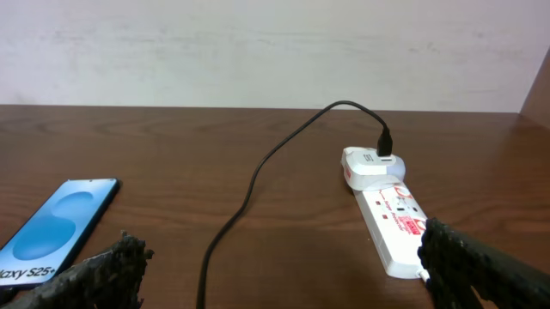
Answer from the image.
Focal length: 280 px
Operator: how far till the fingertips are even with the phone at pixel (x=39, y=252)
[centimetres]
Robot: 13.6 centimetres
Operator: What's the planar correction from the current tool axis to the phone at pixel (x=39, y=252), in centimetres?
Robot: left by 23.4 centimetres, then down by 13.4 centimetres
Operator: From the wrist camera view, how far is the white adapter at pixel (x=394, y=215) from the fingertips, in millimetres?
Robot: 248 millimetres
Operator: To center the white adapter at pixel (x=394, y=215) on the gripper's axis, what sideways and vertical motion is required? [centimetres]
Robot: right by 13.1 centimetres, then down by 11.6 centimetres
